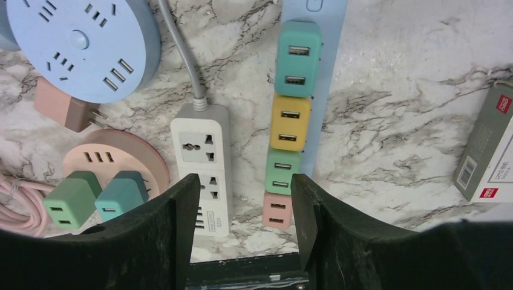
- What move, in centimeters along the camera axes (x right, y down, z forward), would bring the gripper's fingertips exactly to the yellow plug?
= (2.8, -4.4, 2.4)
